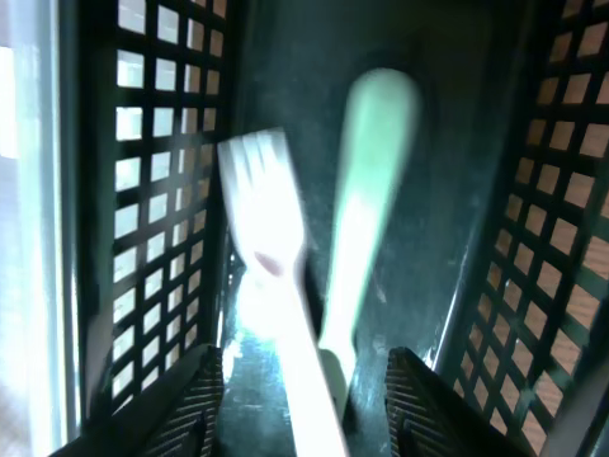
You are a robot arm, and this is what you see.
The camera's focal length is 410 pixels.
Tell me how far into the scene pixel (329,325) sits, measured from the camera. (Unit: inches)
6.9 in from the camera.
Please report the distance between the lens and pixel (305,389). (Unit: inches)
It's 6.3 in away.
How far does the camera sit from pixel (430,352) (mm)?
Pixel (430,352) sits about 178 mm away.
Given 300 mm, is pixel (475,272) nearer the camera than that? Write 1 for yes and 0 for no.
1
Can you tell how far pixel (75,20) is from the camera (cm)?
I'd say 7.6 cm.
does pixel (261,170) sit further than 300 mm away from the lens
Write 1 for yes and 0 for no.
0
